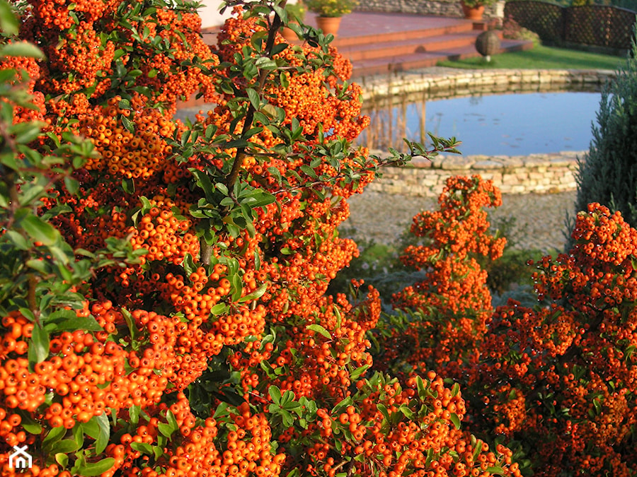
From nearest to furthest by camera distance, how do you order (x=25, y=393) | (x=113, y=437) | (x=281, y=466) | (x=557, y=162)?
1. (x=25, y=393)
2. (x=113, y=437)
3. (x=281, y=466)
4. (x=557, y=162)

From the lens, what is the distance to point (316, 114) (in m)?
2.41

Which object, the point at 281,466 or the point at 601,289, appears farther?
the point at 601,289

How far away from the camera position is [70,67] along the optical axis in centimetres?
253

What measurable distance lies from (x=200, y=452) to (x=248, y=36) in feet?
6.22

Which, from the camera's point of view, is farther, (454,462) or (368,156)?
(368,156)

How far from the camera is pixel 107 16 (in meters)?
2.65

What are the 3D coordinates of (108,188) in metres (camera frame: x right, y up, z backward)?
(-0.69, 0.17, -1.98)

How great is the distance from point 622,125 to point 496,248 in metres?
1.41

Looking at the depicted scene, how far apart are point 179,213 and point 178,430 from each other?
620 millimetres

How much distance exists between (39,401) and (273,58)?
1185 mm

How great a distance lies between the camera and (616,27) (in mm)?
20672

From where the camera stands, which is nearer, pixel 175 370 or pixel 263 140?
pixel 175 370

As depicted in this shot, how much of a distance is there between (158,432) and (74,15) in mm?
1806

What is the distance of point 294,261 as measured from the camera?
7.24 feet

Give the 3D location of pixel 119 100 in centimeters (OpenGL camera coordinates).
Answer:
(-70, 49, -212)

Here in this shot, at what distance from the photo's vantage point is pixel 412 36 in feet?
62.9

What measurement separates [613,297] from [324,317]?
46.1 inches

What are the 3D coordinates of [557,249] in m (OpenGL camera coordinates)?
(2.56, -0.12, -6.47)

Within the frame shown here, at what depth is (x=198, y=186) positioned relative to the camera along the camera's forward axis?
72.7 inches

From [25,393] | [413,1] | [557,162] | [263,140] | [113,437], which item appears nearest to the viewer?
[25,393]

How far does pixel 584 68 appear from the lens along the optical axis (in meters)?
17.9

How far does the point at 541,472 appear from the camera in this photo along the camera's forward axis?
104 inches
